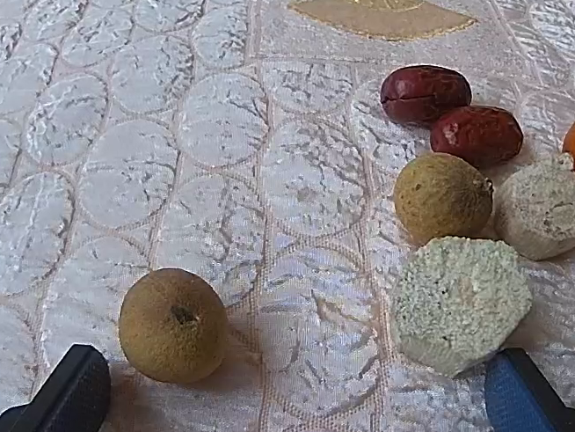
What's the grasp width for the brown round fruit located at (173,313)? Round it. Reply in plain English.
About 2cm across.

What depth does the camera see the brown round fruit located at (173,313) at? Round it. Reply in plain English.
It's 11cm away.

